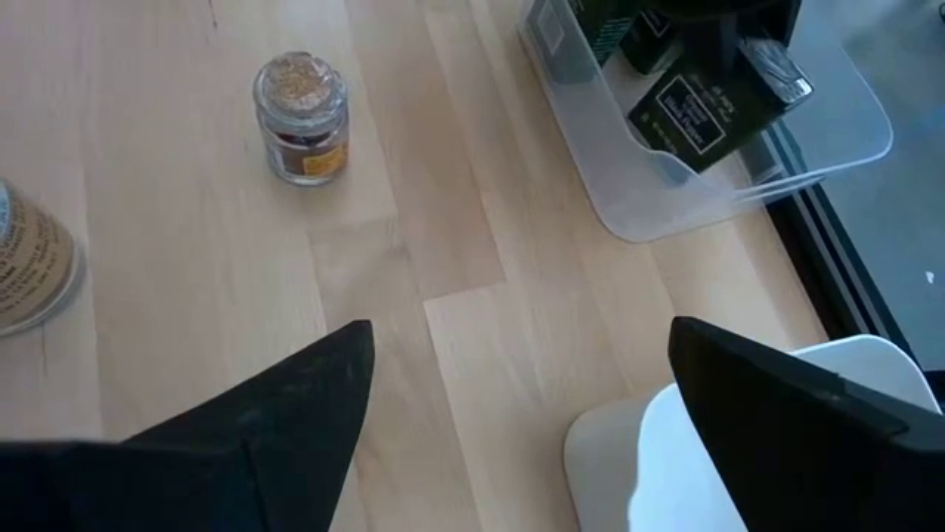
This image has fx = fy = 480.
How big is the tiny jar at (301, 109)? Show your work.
True span ≈ 6.4 cm
Edges: (295, 51), (309, 185)
Apparent span = sqrt((309 - 295)^2 + (185 - 51)^2) = 135 px
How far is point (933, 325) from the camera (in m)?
1.51
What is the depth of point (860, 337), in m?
0.20
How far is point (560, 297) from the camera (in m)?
0.26
